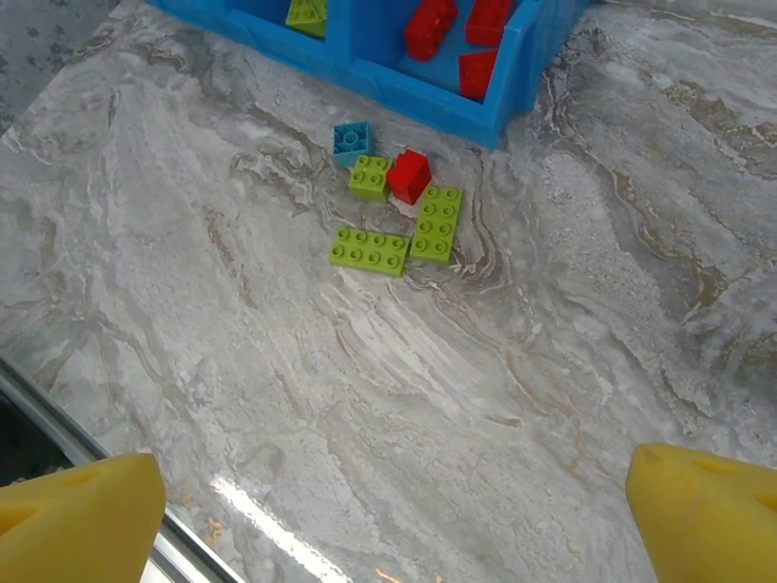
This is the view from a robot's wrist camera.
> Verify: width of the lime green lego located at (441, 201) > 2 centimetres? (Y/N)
Y.
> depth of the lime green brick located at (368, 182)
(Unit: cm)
I'd say 40.0 centimetres.
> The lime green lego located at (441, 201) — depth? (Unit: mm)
Roughly 391 millimetres from the viewpoint.
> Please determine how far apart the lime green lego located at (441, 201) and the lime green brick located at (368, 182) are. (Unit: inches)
That's roughly 2.5 inches.
